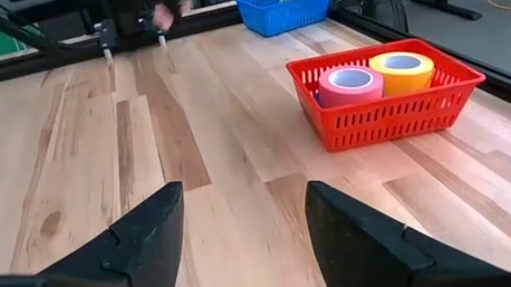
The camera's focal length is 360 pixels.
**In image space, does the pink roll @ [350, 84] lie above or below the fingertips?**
above

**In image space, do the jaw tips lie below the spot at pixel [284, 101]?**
yes

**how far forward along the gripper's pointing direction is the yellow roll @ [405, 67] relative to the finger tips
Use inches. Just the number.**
10.7

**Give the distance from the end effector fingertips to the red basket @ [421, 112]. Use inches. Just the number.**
11.5

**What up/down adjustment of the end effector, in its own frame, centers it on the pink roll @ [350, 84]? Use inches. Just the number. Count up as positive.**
-1.0

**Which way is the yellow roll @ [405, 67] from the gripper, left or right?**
right

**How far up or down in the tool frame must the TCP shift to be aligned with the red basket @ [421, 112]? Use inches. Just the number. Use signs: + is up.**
-1.7

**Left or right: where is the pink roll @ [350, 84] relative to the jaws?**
right

